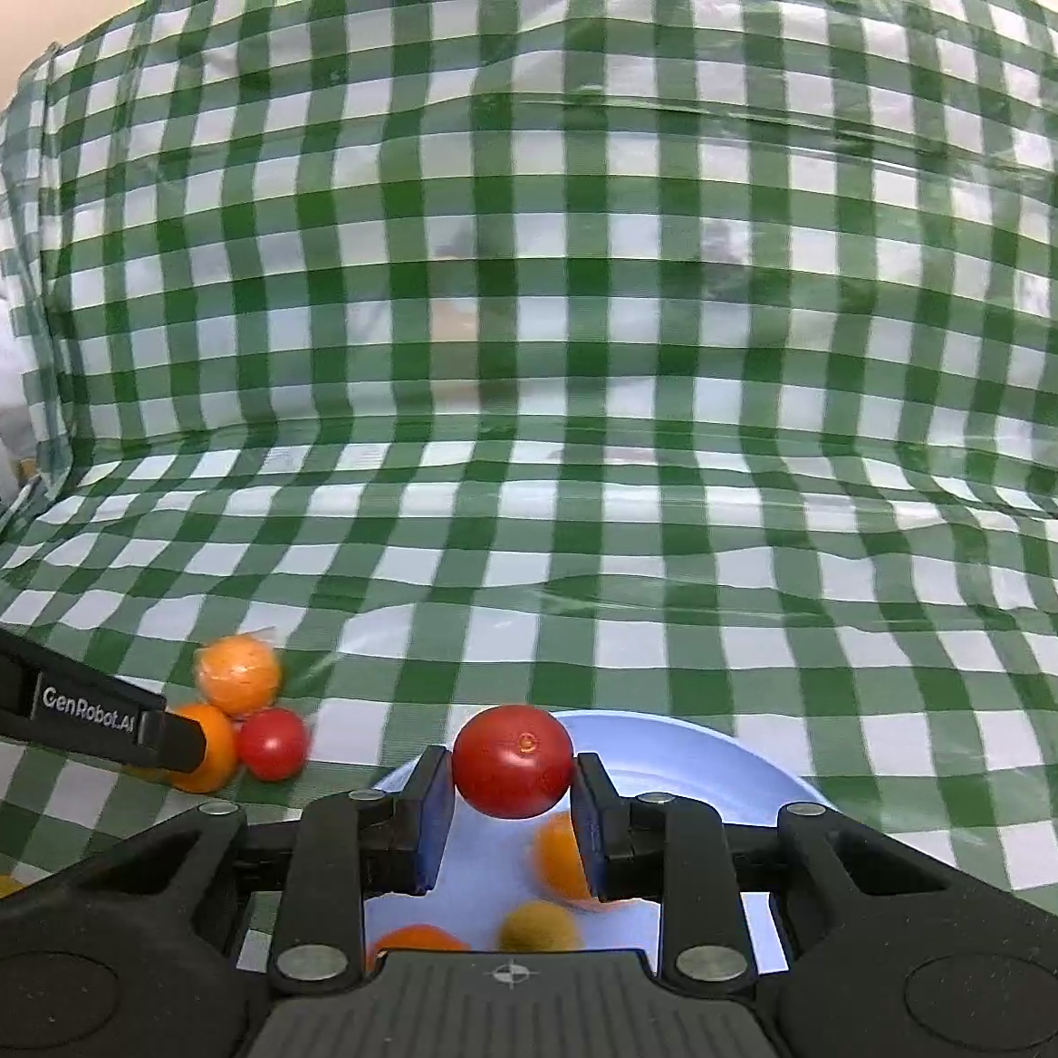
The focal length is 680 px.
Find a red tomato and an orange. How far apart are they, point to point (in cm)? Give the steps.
Red tomato: pixel (511, 754), depth ≈ 13.6 cm
Orange: pixel (239, 677), depth ≈ 27.9 cm
Difference across the image ≈ 11.9 cm
Depth difference = 27.9 − 13.6 = 14.3 cm
Total distance = √(difference across the image² + depth difference²) = √(11.9² + 14.3²) = 18.6 cm
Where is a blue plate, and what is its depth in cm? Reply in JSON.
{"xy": [485, 877], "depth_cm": 22.9}
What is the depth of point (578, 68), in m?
0.335
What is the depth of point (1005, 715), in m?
0.259
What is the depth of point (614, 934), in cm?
21.0
